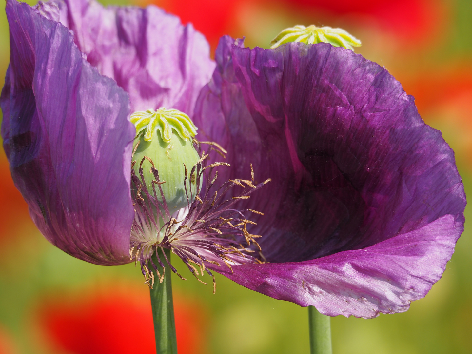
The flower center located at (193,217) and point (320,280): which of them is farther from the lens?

the flower center located at (193,217)

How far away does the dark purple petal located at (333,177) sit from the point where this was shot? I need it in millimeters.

188 millimeters

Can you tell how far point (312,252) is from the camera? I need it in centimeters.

19.1 centimeters

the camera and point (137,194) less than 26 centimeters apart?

yes

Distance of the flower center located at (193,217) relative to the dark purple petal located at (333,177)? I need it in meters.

0.034 meters

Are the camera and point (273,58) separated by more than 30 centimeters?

no

